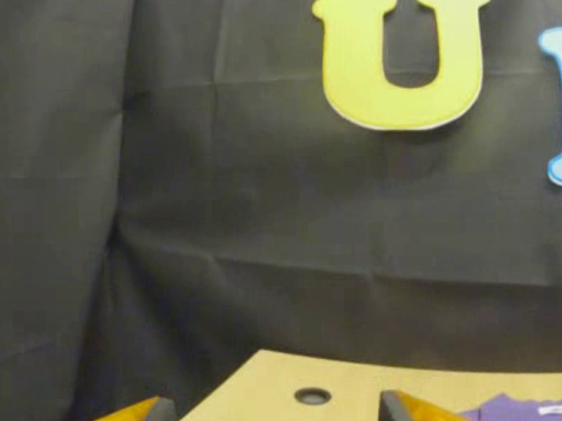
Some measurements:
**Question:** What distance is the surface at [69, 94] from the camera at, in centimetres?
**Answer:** 88.7 centimetres

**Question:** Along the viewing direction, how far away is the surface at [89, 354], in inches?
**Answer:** 38.2 inches

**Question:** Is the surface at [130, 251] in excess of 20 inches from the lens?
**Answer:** yes

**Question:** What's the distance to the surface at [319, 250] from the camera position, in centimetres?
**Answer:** 83.6 centimetres

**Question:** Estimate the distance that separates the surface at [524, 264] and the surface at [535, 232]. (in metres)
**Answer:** 0.066 metres

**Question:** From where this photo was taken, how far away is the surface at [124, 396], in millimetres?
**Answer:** 1057 millimetres

